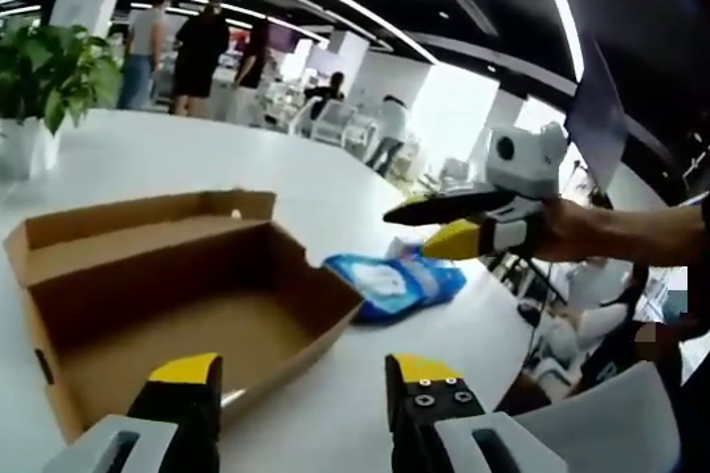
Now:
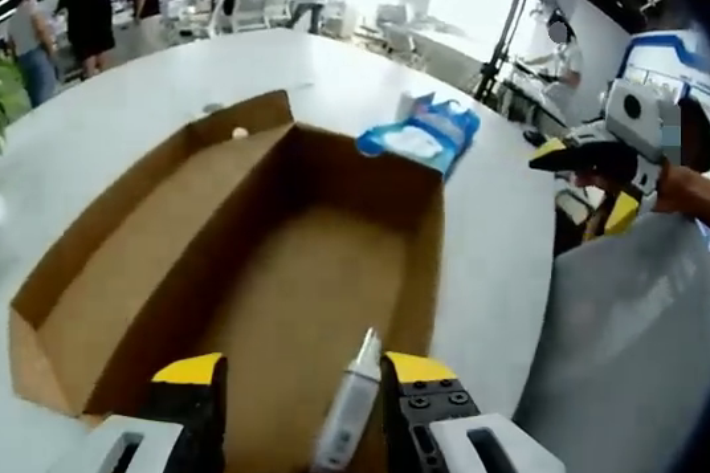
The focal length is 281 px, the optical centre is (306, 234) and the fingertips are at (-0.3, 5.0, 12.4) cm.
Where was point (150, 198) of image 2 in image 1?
[152, 225]
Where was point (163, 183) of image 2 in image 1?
[165, 222]
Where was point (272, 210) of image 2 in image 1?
[225, 278]
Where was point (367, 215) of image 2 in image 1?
[300, 319]
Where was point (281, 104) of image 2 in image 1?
[269, 203]
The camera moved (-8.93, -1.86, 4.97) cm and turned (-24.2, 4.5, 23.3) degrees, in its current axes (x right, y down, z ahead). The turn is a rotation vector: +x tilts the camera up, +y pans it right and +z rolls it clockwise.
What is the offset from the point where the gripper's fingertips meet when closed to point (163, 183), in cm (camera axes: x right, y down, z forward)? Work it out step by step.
In image 1: (165, 222)
Lens distortion: large, but it mostly cancels out here
With the camera's turn undone = (165, 222) rotated by (24.2, -4.5, -23.3) degrees = (108, 166)
Shift in x = 108 - 163 = -55 px
Pixels from centre = 108 - 306 = -198 px
Depth = (focal length * move right - pixels from centre * move ahead) / shift = (281 * (-8.93) - (-198) * 4.97) / (-55) = (-2509.33 - (-984.06)) / (-55) = -1525.27 / (-55) = 27.7 cm
Right of the camera ≈ -15.7 cm
Down from the camera ≈ -5.6 cm
Offset = (right, down, depth) - fingertips = (-15.7, -5.6, 27.7) - (-0.3, 5.0, 12.4) = (-15.4, -10.6, 15.3) cm
Between the fingers? no
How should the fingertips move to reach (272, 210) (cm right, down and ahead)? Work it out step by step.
In image 1: (225, 278)
Lens distortion: small
With the camera's turn undone = (225, 278) rotated by (24.2, -4.5, -23.3) degrees = (201, 195)
Shift in x = 201 - 272 = -71 px
Pixels from centre = 201 - 306 = -105 px
Depth = (focal length * move right - pixels from centre * move ahead) / shift = (281 * (-8.93) - (-105) * 4.97) / (-71) = (-2509.33 - (-521.85)) / (-71) = -1987.48 / (-71) = 28.0 cm
Right of the camera = (x - centre x) * depth / focal length = (272 - 306) * 28.0 / 281 = -3.4 cm
Down from the camera = (y - centre y) * depth / focal length = (210 - 234) * 28.0 / 281 = -2.4 cm
Offset = (right, down, depth) - fingertips = (-3.4, -2.4, 28.0) - (-0.3, 5.0, 12.4) = (-3.1, -7.4, 15.6) cm
Between the fingers? no
